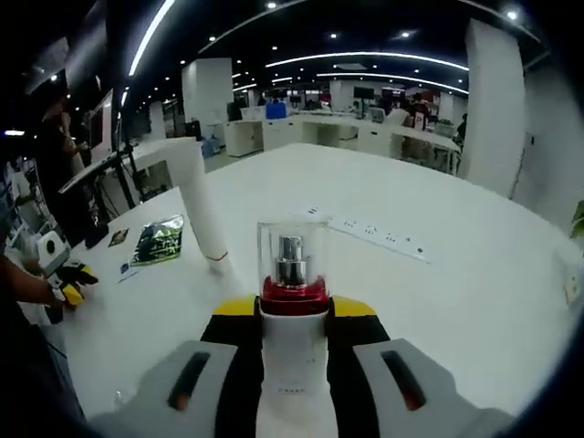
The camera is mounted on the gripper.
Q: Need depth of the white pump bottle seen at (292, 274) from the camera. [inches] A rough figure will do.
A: 4 in
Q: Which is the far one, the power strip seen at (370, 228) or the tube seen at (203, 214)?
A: The power strip
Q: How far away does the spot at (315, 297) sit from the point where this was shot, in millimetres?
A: 93 mm
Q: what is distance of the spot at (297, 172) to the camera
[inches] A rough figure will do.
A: 24 in
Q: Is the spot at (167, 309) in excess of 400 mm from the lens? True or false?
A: False
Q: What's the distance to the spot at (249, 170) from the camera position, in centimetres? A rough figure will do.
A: 65 cm
